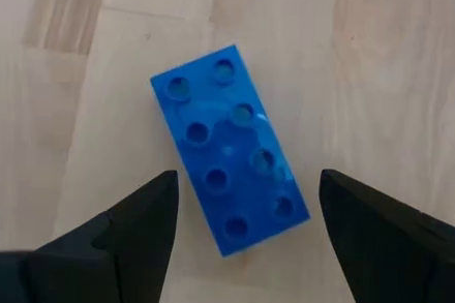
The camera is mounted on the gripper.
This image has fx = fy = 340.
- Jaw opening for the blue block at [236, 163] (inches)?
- About 1.2 inches
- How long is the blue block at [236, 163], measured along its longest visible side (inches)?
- About 2.5 inches
